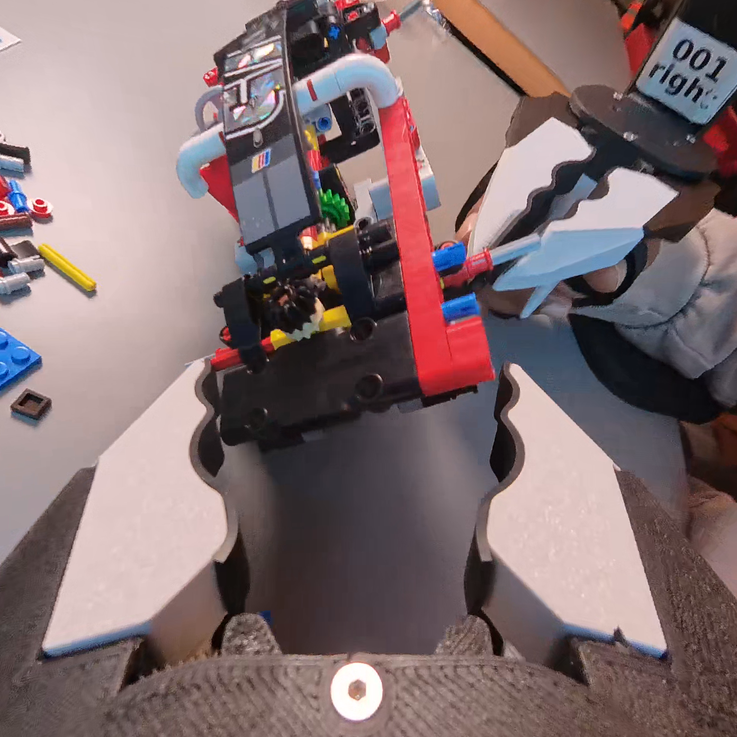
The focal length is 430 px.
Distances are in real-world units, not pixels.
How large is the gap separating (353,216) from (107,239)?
0.344ft

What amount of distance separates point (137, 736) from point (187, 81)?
306 millimetres

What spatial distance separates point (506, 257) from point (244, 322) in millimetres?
85

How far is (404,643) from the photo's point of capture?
6.14 inches

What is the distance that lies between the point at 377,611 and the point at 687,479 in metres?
0.291

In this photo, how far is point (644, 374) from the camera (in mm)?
324

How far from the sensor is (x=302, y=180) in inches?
4.77

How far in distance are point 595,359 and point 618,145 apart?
0.165 metres

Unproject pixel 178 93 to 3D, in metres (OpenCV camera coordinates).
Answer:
(-0.107, -0.152, 0.247)

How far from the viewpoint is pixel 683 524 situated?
28.7 centimetres

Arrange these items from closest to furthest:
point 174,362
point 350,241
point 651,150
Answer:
1. point 350,241
2. point 174,362
3. point 651,150

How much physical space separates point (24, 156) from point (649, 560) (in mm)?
243

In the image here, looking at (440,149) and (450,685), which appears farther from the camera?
(440,149)

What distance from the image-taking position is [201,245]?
20.3cm

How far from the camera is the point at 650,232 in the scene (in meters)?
0.164

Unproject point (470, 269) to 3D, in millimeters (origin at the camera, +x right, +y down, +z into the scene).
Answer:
(31, -30, 134)

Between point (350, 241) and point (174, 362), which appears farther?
point (174, 362)

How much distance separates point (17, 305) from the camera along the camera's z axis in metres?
0.150

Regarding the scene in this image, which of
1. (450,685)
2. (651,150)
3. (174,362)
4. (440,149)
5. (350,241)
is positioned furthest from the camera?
(440,149)

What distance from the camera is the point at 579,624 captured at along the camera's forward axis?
0.059 meters

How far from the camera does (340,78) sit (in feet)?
0.437

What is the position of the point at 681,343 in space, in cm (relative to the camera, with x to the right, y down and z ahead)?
(22.2, -1.6, 31.1)
